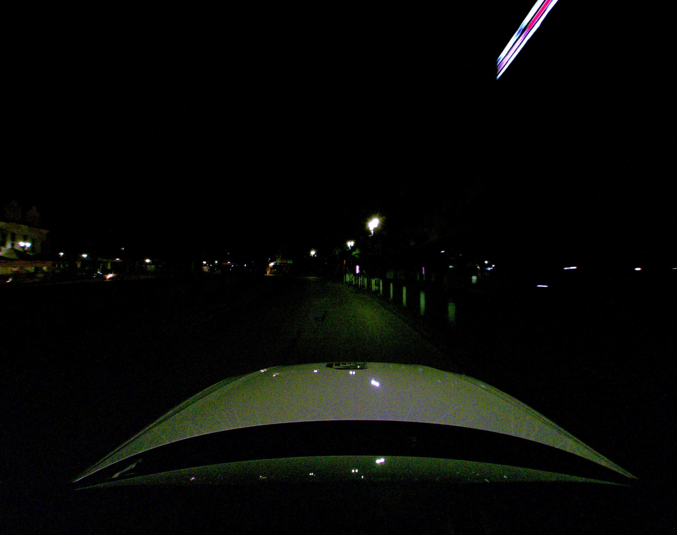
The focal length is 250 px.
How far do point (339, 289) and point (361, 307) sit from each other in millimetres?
8814

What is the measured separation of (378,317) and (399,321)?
0.89 m

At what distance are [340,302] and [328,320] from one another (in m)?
3.86

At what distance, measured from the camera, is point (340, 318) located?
784cm

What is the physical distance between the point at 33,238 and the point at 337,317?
53033mm

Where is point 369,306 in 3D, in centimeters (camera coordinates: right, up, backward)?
(109, -163, -1046)

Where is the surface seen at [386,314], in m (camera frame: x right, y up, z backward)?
(1.46, -1.62, -8.56)

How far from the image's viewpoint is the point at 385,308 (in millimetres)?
9898

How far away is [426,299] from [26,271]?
3823 cm

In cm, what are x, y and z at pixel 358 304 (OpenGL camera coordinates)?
(65, -163, -1085)

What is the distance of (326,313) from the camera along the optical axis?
8809mm

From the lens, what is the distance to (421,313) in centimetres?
759

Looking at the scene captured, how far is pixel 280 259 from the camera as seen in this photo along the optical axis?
71.0 m

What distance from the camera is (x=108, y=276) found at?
49.9 m

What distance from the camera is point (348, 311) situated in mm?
9269

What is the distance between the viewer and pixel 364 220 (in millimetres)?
33336

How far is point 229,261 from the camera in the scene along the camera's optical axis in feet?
217
